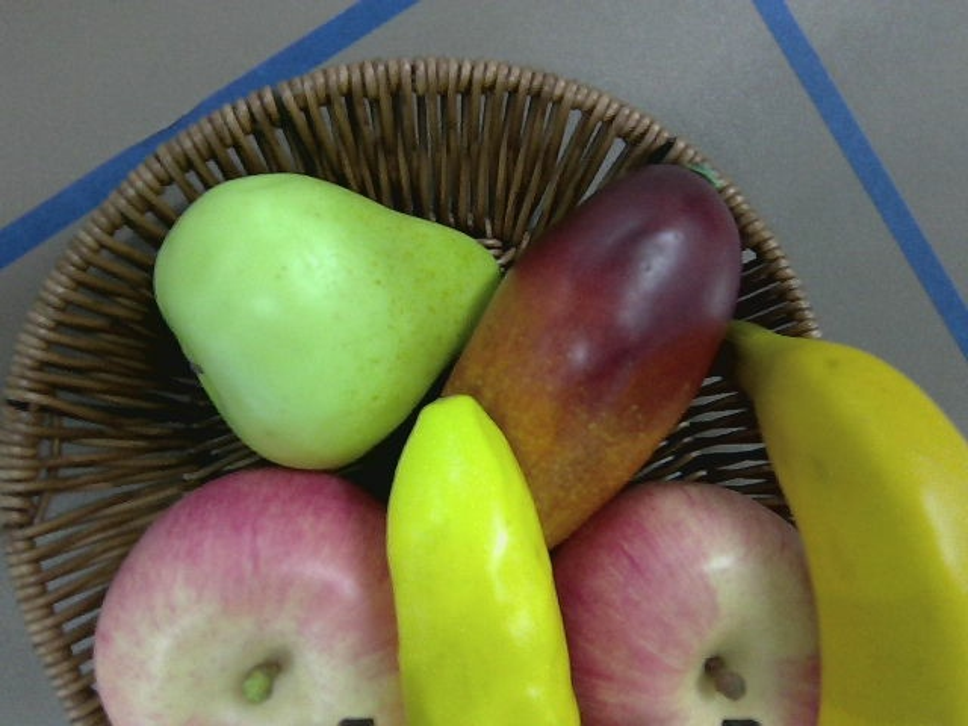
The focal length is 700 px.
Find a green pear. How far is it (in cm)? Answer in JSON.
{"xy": [318, 306], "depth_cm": 15.9}
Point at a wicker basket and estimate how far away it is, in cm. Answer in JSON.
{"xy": [478, 147], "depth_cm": 20.6}
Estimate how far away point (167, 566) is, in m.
0.162
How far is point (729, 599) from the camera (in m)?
0.164
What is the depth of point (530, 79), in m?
0.192
